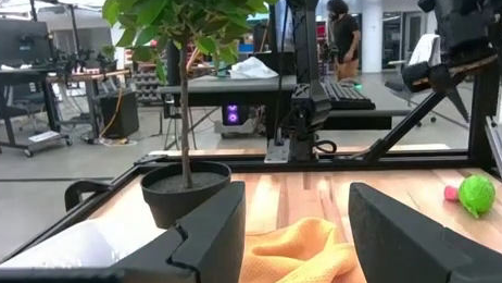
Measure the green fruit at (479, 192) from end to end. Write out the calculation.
True span ≈ 5.6 cm
Edges: (465, 207), (490, 182)
Span in pixels = √((490 − 465)² + (207 − 182)²) = 35 px
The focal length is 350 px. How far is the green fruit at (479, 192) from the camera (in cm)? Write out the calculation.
Depth = focal length × true span ÷ span in pixels = 350 × 5.6 ÷ 35 = 56.0 cm
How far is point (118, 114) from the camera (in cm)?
396.5
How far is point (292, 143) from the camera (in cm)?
75.5
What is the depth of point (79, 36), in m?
4.911
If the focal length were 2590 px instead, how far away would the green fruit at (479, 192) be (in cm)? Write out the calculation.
Depth = focal length × true span ÷ span in pixels = 2590 × 5.6 ÷ 35 = 414.4 cm
